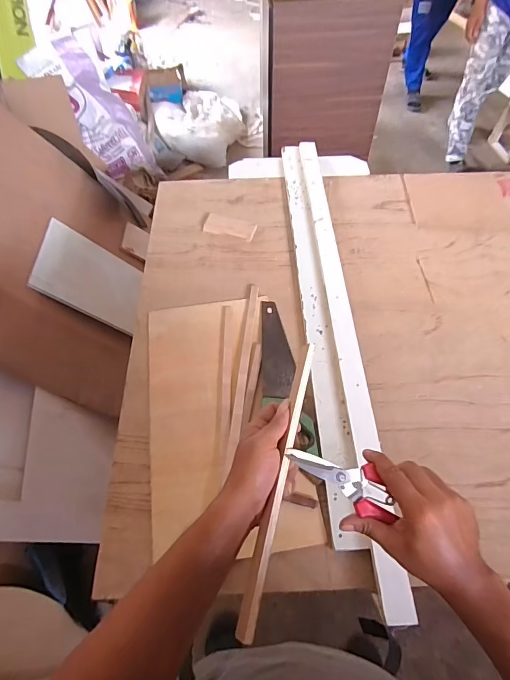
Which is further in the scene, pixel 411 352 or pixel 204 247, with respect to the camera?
pixel 204 247

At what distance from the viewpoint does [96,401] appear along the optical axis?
1.465m

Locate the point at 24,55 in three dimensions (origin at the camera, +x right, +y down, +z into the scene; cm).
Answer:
(-102.7, -126.6, 175.3)

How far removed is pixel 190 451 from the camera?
31.73 inches

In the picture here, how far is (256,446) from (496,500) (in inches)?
23.89

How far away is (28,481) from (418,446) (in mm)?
1073

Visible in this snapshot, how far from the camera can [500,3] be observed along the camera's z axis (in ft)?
5.875

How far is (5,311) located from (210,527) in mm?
1230

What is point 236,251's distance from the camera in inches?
44.50

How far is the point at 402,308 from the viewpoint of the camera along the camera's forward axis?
100.9 centimetres

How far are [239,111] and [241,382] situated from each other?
2334mm

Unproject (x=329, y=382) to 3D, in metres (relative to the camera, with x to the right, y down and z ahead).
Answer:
(0.167, 0.095, 0.883)

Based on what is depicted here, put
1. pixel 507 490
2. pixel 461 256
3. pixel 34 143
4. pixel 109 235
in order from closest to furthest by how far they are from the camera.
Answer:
pixel 507 490 → pixel 461 256 → pixel 34 143 → pixel 109 235

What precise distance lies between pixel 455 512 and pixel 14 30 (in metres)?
2.351

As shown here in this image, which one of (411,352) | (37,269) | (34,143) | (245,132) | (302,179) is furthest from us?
(245,132)

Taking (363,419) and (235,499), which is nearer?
(235,499)

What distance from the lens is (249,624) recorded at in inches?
14.56

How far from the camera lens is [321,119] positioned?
164.4 centimetres

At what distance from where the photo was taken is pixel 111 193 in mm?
1859

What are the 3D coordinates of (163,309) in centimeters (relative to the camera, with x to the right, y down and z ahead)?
(-23.5, -7.8, 101.6)

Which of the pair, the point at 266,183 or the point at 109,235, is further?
the point at 109,235

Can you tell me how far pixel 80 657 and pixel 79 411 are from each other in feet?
3.856

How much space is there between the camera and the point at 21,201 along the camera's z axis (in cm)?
140.6
